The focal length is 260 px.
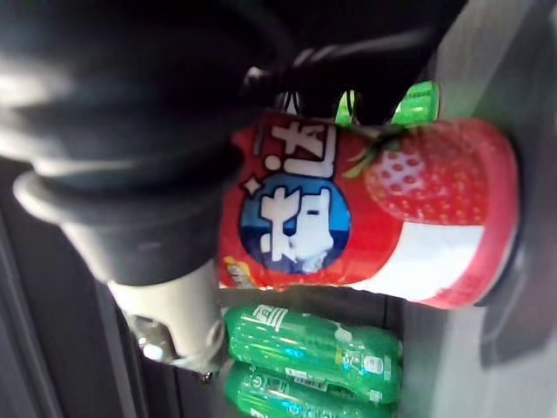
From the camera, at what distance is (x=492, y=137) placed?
2.99 inches

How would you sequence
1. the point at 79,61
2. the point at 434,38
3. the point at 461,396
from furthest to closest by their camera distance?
1. the point at 461,396
2. the point at 434,38
3. the point at 79,61

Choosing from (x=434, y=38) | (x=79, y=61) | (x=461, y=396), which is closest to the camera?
(x=79, y=61)

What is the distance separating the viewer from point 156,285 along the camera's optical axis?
0.067 metres

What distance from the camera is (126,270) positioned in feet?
0.206

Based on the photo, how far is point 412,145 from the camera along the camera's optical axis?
8.0cm

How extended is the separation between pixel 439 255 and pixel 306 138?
0.053m

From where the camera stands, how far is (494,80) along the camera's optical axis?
90mm

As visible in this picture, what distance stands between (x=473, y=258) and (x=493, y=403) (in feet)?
0.157

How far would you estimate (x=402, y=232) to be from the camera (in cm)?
7.9

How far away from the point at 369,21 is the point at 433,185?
0.046 metres

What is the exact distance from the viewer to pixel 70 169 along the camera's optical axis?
0.156 ft

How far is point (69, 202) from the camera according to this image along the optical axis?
51 millimetres

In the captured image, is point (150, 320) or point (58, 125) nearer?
point (58, 125)

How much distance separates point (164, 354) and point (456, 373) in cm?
11.7

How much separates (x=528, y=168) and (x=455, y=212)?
0.067 feet

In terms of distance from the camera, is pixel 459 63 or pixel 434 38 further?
pixel 459 63

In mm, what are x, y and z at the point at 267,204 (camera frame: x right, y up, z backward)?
(-1, 4, -80)

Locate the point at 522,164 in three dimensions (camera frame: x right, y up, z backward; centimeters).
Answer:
(7.0, 1.5, -7.2)

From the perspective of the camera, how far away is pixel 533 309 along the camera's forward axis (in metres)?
0.065

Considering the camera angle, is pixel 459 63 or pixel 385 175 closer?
pixel 385 175

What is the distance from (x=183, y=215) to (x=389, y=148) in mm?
64

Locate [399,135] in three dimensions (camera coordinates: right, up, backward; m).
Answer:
(0.041, 0.026, -0.083)
